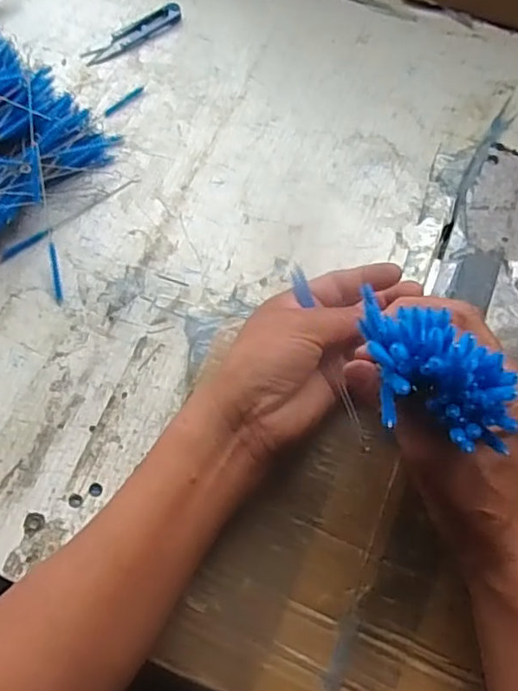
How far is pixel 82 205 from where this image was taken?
1.612 feet

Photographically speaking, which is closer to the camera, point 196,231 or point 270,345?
point 270,345

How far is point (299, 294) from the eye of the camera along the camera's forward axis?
1.337 feet

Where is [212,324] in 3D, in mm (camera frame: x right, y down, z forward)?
(-35, -16, 453)

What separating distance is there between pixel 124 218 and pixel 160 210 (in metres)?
0.030

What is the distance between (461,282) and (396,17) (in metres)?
0.293

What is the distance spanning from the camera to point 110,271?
46.9cm

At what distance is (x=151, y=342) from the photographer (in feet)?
1.474

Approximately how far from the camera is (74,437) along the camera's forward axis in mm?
422

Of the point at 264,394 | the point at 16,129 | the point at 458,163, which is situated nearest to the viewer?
the point at 264,394

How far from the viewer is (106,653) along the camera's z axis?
33.0cm

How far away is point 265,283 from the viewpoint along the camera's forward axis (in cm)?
46.7

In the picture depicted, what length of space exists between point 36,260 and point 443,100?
37.8 cm

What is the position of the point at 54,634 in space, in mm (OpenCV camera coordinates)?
(-106, 149, 321)

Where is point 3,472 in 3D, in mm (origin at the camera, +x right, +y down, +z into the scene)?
(-174, 86, 414)

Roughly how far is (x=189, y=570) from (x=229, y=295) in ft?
0.654

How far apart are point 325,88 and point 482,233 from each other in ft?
0.653

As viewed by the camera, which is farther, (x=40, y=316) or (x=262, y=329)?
(x=40, y=316)

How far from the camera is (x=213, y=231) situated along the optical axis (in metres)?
0.485

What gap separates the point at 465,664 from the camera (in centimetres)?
37.5

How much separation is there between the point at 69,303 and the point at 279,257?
166 mm

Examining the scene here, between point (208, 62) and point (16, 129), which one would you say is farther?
point (208, 62)

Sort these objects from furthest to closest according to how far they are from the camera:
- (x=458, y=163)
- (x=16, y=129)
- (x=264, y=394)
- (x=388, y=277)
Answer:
(x=458, y=163) > (x=16, y=129) > (x=388, y=277) > (x=264, y=394)
